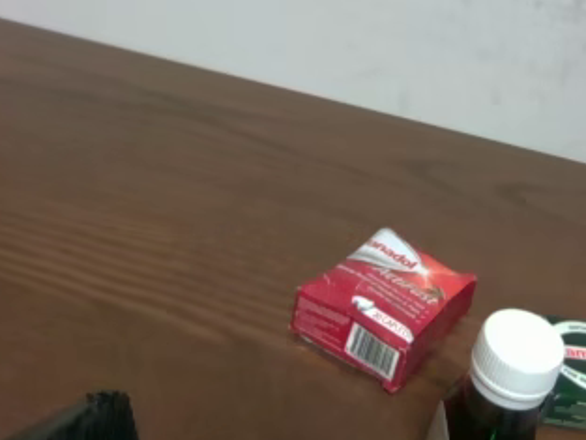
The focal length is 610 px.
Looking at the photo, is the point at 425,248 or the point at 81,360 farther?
the point at 425,248

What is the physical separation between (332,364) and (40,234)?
0.647ft

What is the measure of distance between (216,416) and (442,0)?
1.360ft

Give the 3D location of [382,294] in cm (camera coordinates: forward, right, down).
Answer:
(32.4, 4.9, 4.0)

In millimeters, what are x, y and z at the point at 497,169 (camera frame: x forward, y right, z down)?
(542, 189, -47)

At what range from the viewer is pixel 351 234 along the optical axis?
43.4 cm

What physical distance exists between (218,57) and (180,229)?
28.1cm

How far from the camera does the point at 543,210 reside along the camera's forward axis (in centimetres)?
48.9

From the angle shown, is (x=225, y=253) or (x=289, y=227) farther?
(x=289, y=227)

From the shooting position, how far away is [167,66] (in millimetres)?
646

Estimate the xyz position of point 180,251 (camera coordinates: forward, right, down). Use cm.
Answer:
(40.1, -6.8, 2.0)

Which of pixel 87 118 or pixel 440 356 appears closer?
pixel 440 356

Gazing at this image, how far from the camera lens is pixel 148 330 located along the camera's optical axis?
1.130 feet

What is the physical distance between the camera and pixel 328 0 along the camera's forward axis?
57.4cm

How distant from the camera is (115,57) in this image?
0.65 m

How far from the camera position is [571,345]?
0.32 m

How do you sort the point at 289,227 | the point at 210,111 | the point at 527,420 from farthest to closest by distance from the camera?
the point at 210,111
the point at 289,227
the point at 527,420

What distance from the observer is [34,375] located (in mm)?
315

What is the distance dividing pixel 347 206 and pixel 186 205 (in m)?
0.12

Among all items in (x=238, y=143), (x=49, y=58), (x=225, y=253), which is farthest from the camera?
(x=49, y=58)

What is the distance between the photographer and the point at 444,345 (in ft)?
1.15

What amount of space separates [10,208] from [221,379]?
193 mm
